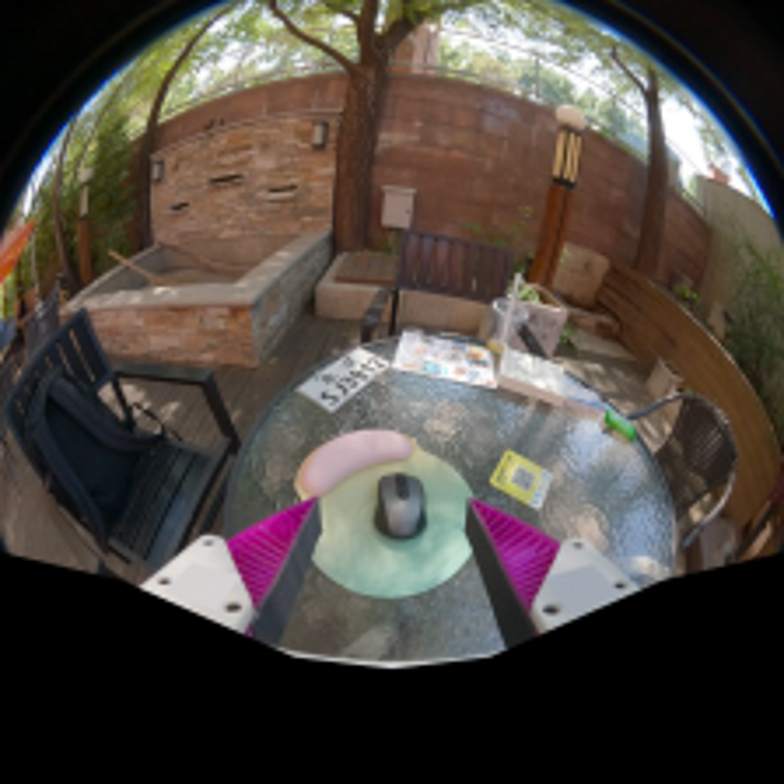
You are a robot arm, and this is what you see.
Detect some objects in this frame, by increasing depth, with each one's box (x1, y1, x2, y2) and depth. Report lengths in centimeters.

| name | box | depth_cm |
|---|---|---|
| green mouse pad | [312, 448, 472, 598] | 31.6 |
| gray computer mouse | [374, 472, 427, 539] | 33.7 |
| yellow card | [490, 452, 553, 508] | 42.9 |
| green bottle | [606, 410, 637, 441] | 52.7 |
| white paper with letters | [298, 346, 388, 413] | 54.1 |
| white box | [497, 346, 570, 406] | 59.3 |
| black metal chair | [360, 231, 514, 343] | 119.0 |
| wooden lamp post | [528, 105, 584, 287] | 168.4 |
| white box | [382, 186, 416, 228] | 275.5 |

